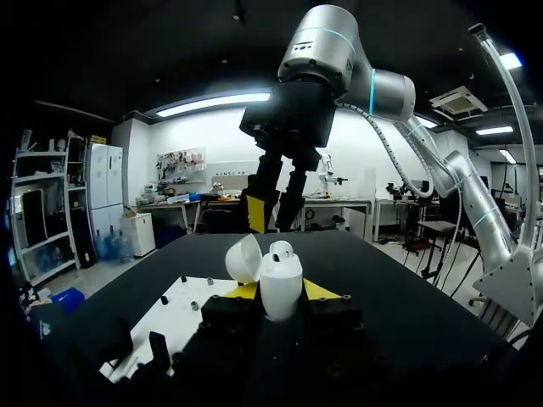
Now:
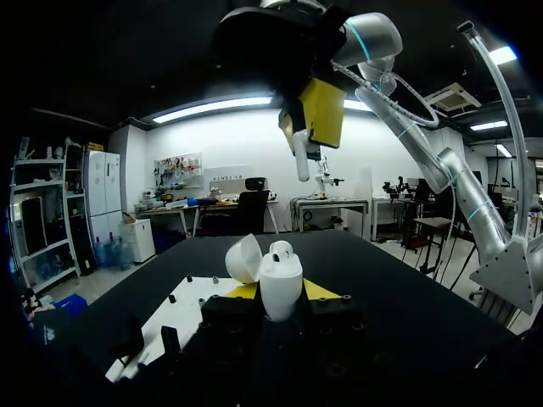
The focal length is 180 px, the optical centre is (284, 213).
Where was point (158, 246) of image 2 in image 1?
[158, 240]
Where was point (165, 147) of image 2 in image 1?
[168, 142]
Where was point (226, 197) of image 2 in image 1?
[228, 192]
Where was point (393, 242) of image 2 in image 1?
[394, 244]
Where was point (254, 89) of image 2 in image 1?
[259, 86]
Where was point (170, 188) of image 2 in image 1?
[173, 183]
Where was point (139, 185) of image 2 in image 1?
[141, 178]
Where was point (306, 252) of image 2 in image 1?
[307, 252]
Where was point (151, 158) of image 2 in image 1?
[154, 152]
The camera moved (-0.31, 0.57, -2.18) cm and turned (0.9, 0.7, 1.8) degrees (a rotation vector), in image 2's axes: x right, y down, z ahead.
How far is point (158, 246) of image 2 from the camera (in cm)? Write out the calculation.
Same point in image 1: (158, 240)
Lens distortion: too large to triangulate
Estimated depth ≈ 241.9 cm
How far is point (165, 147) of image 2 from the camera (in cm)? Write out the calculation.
Same point in image 1: (168, 142)
Lens distortion: too large to triangulate
Estimated depth ≈ 292.1 cm
